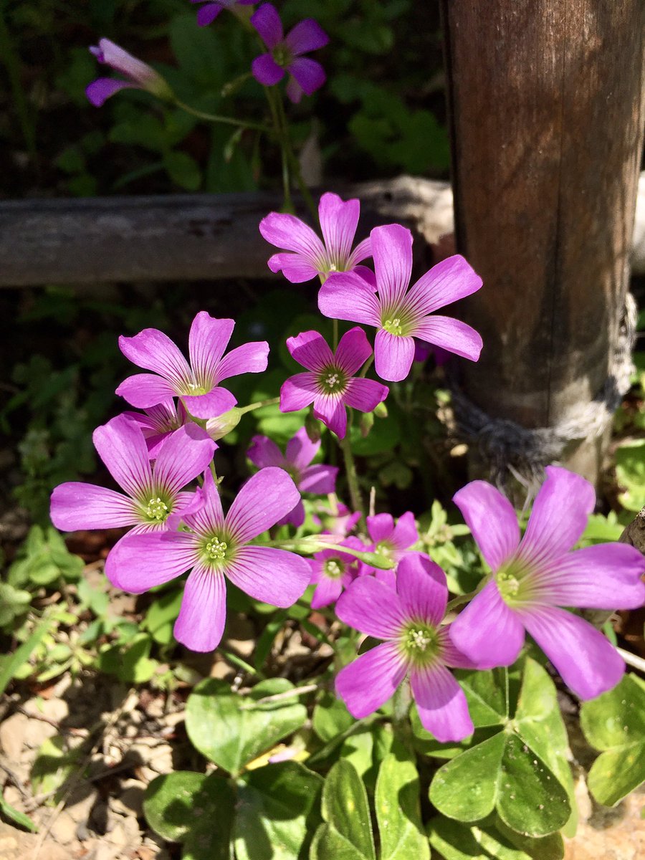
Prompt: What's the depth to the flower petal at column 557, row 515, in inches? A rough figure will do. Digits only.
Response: 8

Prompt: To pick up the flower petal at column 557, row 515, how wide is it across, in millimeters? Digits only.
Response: 10

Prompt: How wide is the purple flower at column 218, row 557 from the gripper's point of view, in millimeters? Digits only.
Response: 35

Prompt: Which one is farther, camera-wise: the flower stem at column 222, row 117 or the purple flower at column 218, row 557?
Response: flower stem

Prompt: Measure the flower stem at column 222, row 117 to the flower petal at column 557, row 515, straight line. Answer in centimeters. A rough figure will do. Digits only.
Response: 13

